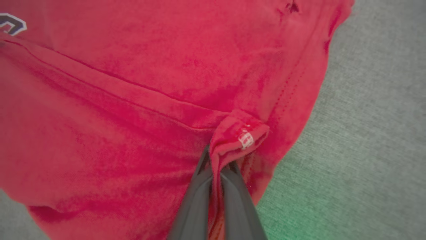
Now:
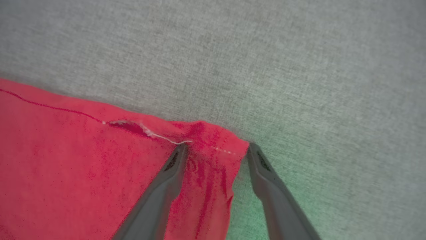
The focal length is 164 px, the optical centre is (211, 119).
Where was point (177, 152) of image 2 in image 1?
moved
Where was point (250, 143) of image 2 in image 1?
moved
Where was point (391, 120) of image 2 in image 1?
out of view
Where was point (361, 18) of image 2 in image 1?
out of view
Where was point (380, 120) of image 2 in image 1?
out of view
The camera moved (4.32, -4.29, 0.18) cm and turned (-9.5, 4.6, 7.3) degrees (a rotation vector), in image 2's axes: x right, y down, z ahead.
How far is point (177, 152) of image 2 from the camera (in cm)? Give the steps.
Match in image 1: it moved, so can't triangulate
Depth by eye ≈ 8.9 cm
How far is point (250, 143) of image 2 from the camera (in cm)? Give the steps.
Match in image 1: it moved, so can't triangulate
Depth by eye ≈ 9.4 cm
